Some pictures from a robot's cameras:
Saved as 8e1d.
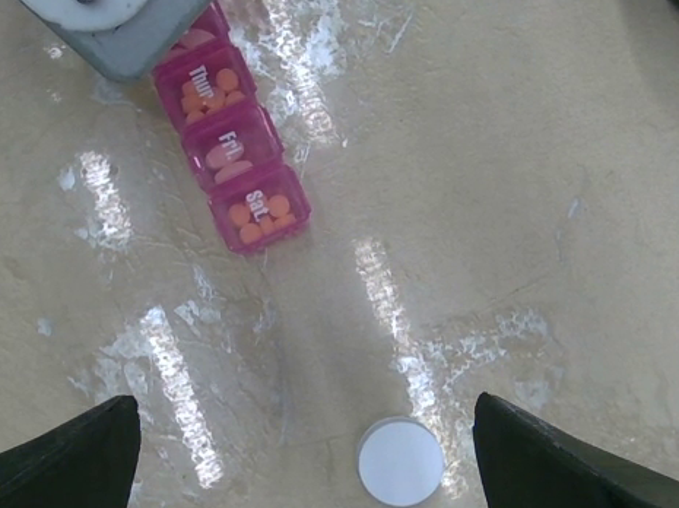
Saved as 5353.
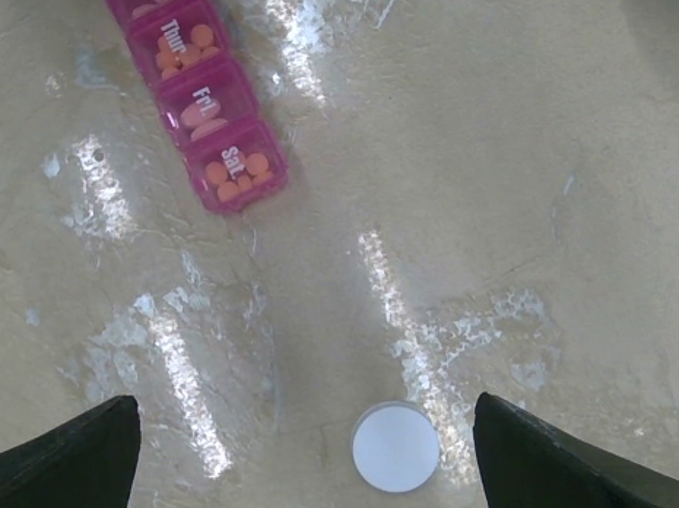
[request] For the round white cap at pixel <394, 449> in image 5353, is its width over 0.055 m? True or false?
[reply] false
